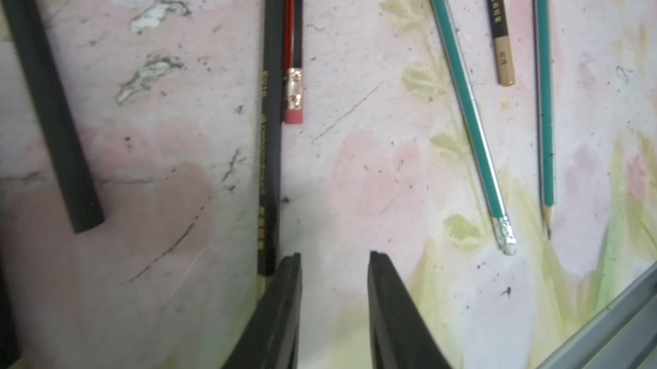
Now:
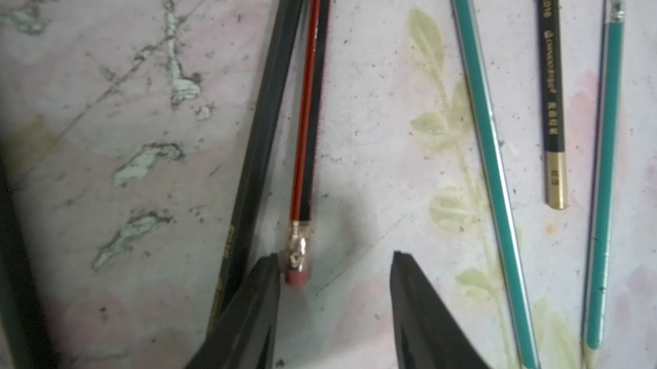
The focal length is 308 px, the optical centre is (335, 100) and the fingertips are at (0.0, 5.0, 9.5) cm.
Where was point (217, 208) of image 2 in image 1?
[221, 60]
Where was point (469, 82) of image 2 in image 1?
out of view
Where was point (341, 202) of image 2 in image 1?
[327, 66]
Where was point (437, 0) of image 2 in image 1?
out of view
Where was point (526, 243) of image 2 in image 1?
[485, 116]
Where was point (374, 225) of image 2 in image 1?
[356, 88]
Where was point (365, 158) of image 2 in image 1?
[344, 30]
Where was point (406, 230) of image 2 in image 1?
[383, 95]
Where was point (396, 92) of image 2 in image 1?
out of view
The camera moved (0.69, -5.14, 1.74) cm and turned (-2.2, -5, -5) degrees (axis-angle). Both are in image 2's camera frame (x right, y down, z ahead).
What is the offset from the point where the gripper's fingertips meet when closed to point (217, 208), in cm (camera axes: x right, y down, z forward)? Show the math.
In image 1: (221, 60)
Lens distortion: small
Without the rotation = (221, 60) rotated by (2.2, 5, 5) degrees = (254, 41)
Parallax in y = 41 - 208 = -167 px
Pixels from centre = 41 - 100 = -59 px
Depth = (focal length · move down - pixels from centre · move ahead) / parallax = (308 · (-5.14) - (-59) · 1.74) / (-167) = (-1583.12 - (-102.66)) / (-167) = -1480.46 / (-167) = 8.9 cm
Right of the camera ≈ -3.4 cm
Down from the camera ≈ 2.9 cm
Offset = (right, down, depth) - fingertips = (-3.4, 2.9, 8.9) - (0.0, 5.0, 9.5) = (-3.4, -2.1, -0.6) cm
Between the fingers? no
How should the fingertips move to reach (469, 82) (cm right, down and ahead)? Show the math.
In image 1: out of view, so can't triangulate
Depth ≈ 12.6 cm
Right of the camera = (x - centre x) · depth / focal length = (469 - 335) · 12.6 / 308 = 5.5 cm
Down from the camera = (y - centre y) · depth / focal length = (82 - 100) · 12.6 / 308 = -0.7 cm
Offset = (right, down, depth) - fingertips = (5.5, -0.7, 12.6) - (0.0, 5.0, 9.5) = (5.5, -5.7, 3.1) cm
Between the fingers? no
